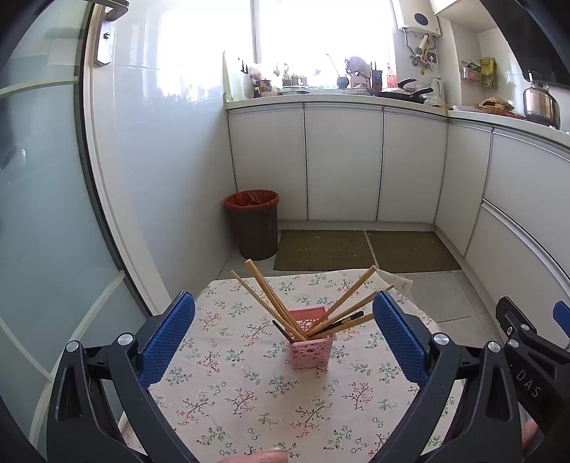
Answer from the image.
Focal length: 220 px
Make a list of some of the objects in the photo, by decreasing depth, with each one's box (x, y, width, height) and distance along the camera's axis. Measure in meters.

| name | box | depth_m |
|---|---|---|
| green floor mat | [274, 230, 100, 42] | 1.148 |
| green floor mat | [367, 231, 94, 42] | 1.066 |
| brown trash can | [224, 190, 55, 70] | 0.955 |
| black frying pan | [371, 87, 62, 17] | 0.872 |
| pink plastic basket | [289, 306, 47, 63] | 0.324 |

